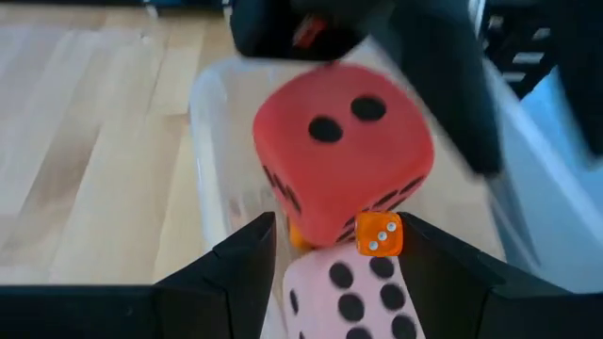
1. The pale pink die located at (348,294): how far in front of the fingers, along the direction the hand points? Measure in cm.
5 centimetres ahead.
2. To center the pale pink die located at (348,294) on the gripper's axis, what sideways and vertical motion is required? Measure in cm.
It's 2 centimetres right and 8 centimetres down in the gripper's frame.
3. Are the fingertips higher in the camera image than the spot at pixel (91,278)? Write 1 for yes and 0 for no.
1.
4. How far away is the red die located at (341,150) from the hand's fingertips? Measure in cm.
The gap is 5 centimetres.
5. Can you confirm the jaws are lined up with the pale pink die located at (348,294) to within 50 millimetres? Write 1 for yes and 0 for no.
0
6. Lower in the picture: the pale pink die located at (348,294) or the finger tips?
In the picture, the pale pink die located at (348,294) appears lower than the finger tips.
